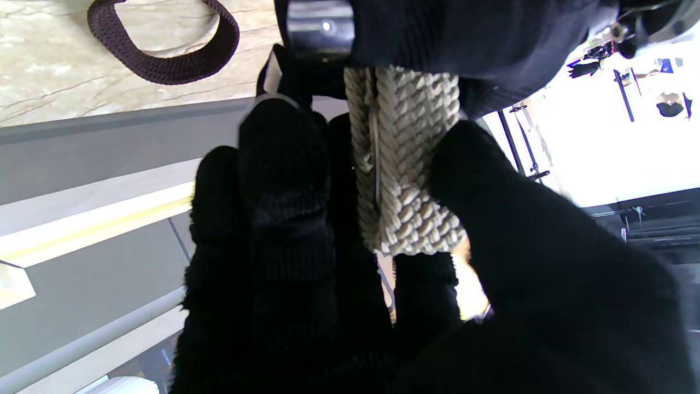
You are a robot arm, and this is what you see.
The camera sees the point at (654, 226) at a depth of 3.50 m.
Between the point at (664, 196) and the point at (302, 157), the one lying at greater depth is the point at (664, 196).
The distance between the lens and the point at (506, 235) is 0.06 m.
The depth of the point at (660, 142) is 2.95 m.
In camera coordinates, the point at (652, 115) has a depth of 2.85 m.
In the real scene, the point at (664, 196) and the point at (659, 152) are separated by 0.65 m, point to point.
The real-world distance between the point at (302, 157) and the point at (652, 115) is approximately 4.14 m.
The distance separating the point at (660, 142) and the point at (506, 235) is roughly 4.28 m.
